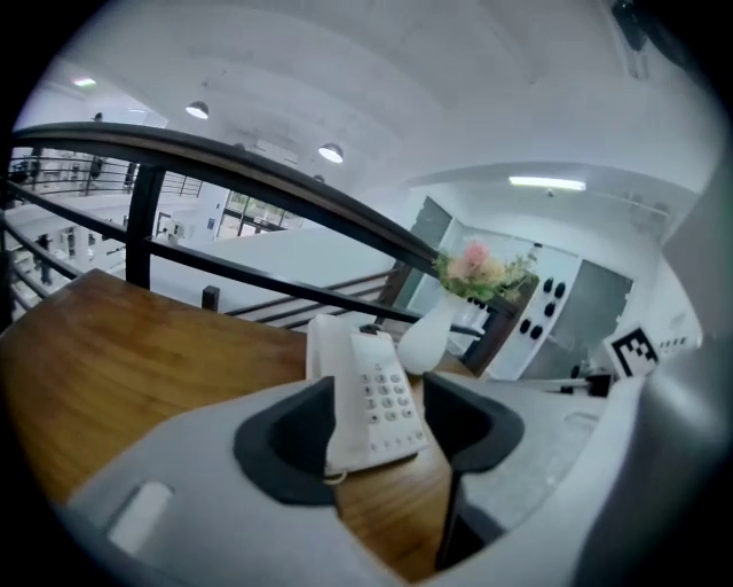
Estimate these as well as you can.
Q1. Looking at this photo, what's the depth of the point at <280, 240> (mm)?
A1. 1587 mm

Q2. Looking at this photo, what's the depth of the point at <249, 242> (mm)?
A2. 1440 mm

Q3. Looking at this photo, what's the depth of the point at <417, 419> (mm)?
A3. 212 mm

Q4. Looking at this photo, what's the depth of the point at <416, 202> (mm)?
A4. 3090 mm

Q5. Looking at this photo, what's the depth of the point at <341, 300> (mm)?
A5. 463 mm

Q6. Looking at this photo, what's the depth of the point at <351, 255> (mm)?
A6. 2053 mm

